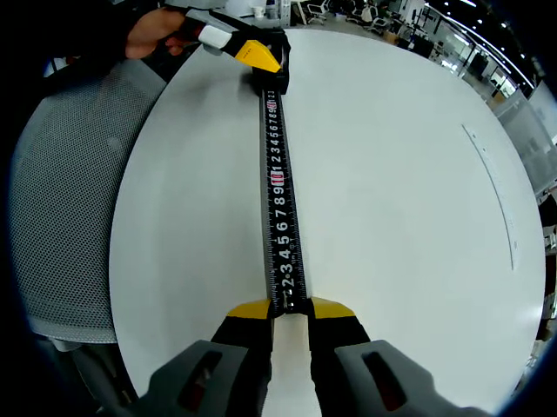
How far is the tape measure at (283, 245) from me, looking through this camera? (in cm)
It's about 12.4cm away.
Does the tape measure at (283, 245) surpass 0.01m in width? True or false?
true
